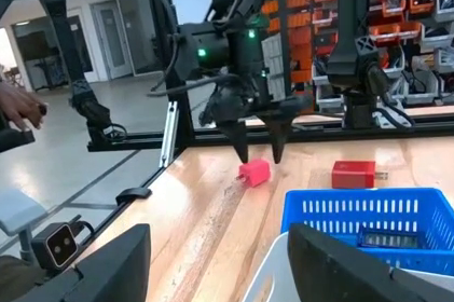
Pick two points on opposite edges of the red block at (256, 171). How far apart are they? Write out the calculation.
True size ≈ 4.4 cm
Edge pixels: (243, 177), (268, 167)
Apparent size = sqrt((268 - 243)^2 + (177 - 167)^2) = 27 px
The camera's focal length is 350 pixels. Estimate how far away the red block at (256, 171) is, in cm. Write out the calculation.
Distance = focal length * true size / apparent size = 350 * 4.4 / 27 = 57.0 cm
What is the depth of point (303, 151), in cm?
63.7
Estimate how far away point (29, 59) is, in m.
4.32
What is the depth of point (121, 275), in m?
0.07
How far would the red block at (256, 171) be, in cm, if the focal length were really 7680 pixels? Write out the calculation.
Distance = focal length * true size / apparent size = 7680 * 4.4 / 27 = 1251.6 cm
